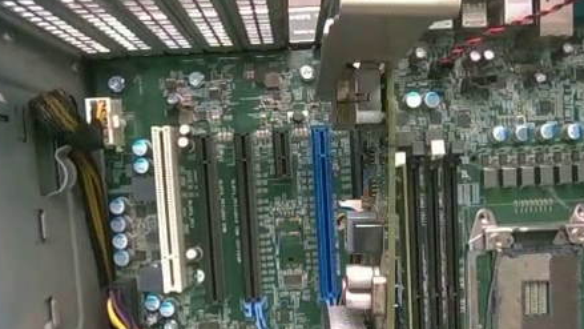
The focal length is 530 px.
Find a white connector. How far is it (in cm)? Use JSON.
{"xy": [165, 152], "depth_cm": 26.6}
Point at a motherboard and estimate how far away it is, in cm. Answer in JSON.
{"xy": [535, 140], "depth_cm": 28.7}
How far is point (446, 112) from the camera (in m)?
0.28
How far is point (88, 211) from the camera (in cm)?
26.7
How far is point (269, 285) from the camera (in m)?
0.29
